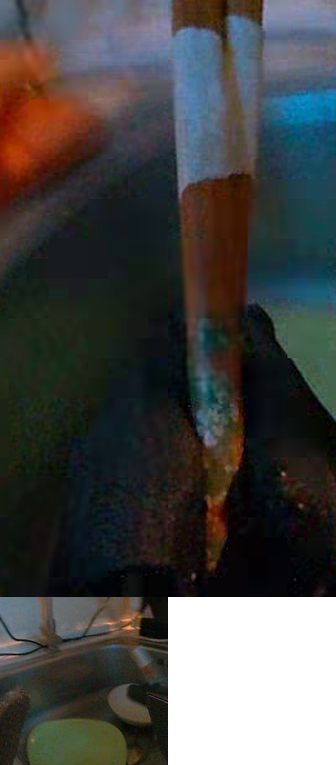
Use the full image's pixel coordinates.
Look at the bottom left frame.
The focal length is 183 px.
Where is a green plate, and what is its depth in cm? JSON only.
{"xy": [77, 751], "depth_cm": 42.5}
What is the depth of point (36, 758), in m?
0.409
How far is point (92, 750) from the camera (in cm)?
42.7
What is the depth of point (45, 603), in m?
0.503
